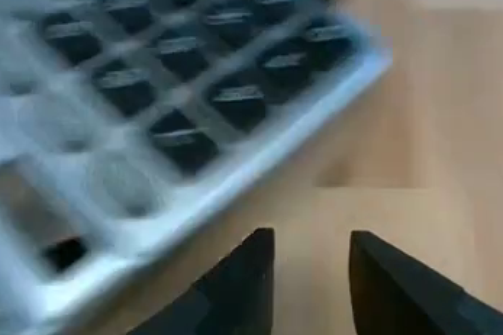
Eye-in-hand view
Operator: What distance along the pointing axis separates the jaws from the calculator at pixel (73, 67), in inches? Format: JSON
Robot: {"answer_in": 0.8}
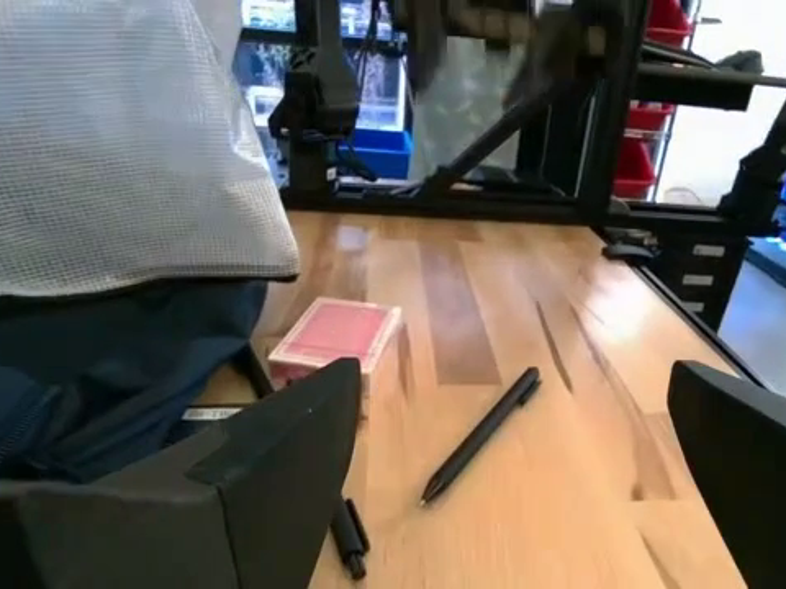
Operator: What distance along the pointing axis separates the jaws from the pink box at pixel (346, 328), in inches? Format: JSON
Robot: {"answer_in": 9.8}
